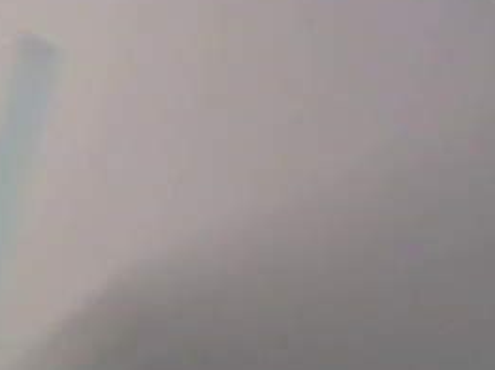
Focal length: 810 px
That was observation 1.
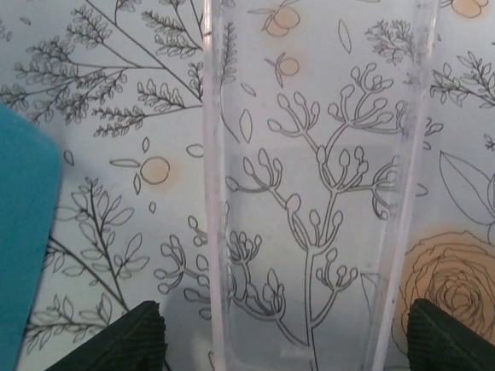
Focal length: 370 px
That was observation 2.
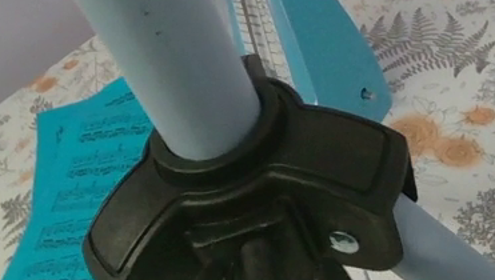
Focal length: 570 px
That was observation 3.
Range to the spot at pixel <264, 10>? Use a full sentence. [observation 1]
The spot at pixel <264, 10> lies at roughly 25.3 inches from the camera.
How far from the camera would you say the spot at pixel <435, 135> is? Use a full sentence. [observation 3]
The spot at pixel <435, 135> is at a depth of 17.3 inches.
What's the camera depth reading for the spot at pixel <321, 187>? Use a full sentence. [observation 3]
The camera is separated from the spot at pixel <321, 187> by 3.7 inches.
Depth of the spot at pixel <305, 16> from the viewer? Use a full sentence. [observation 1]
The distance between the lens and the spot at pixel <305, 16> is 25.5 inches.
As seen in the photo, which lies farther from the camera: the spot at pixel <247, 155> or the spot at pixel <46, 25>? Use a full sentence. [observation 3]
Between the spot at pixel <247, 155> and the spot at pixel <46, 25>, the one lying at greater depth is the spot at pixel <46, 25>.
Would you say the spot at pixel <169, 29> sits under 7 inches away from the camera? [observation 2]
Yes
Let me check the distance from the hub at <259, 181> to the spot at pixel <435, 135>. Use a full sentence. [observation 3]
A string stretched from the hub at <259, 181> to the spot at pixel <435, 135> would measure 14.6 inches.
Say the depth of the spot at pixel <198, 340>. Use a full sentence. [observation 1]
From the lens, the spot at pixel <198, 340> is about 26.8 inches away.
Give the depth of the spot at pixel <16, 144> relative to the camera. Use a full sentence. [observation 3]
Seen from the camera, the spot at pixel <16, 144> lies at a depth of 25.4 inches.
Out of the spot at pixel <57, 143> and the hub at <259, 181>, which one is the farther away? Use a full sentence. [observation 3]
Out of the spot at pixel <57, 143> and the hub at <259, 181>, the one further from the camera is the spot at pixel <57, 143>.
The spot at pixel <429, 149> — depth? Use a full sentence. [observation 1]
From the lens, the spot at pixel <429, 149> is about 26.6 inches away.
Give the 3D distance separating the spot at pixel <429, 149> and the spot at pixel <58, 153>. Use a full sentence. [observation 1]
Between the spot at pixel <429, 149> and the spot at pixel <58, 153>, the distance is 11.9 inches.
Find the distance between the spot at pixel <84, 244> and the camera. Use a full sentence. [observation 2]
The distance between the lens and the spot at pixel <84, 244> is 4.3 inches.
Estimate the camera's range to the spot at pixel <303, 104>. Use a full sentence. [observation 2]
The spot at pixel <303, 104> lies at roughly 4.7 inches from the camera.
